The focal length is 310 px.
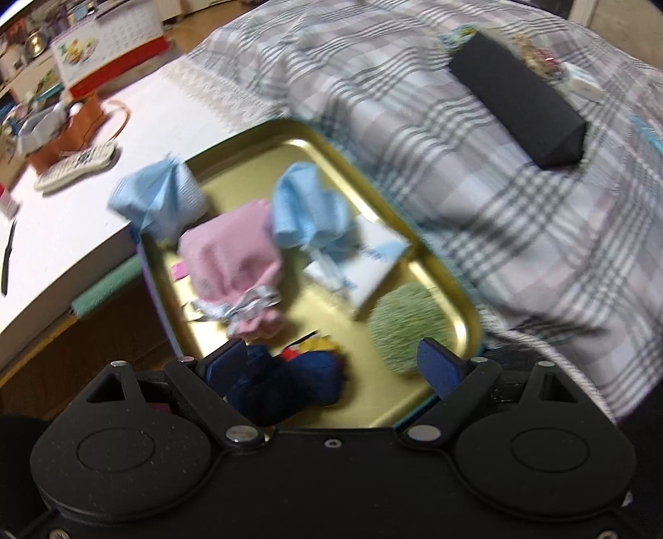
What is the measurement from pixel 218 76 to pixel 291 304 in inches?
16.44

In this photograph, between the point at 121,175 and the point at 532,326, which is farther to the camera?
the point at 121,175

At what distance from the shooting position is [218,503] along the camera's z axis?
3.9cm

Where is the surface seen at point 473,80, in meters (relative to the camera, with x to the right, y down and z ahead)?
(0.140, -0.191, 0.246)

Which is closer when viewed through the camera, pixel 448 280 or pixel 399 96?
pixel 448 280

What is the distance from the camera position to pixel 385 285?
24.6cm

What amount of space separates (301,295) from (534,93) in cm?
27.0

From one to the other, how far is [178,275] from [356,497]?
0.746ft

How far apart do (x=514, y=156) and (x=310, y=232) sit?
17.7 cm

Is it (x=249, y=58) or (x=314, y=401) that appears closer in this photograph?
(x=314, y=401)

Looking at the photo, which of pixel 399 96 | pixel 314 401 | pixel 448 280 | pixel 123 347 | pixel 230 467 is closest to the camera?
pixel 230 467

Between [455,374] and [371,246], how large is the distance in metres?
0.147

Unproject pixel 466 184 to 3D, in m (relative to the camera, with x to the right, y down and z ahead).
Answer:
(0.099, -0.064, 0.212)

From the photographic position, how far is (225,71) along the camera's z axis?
15.91 inches

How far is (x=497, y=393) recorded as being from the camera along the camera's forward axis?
79mm

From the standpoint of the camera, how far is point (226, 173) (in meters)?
0.303

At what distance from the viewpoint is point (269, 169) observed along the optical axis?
304 mm

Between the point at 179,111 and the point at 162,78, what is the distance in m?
0.181

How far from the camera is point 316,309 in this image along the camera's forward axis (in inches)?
9.46

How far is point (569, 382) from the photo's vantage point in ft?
0.229

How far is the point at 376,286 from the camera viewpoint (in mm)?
229

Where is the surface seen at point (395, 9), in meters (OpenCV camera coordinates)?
(0.098, -0.423, 0.363)

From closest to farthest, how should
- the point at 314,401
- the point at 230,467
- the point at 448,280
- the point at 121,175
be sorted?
the point at 230,467 → the point at 314,401 → the point at 448,280 → the point at 121,175
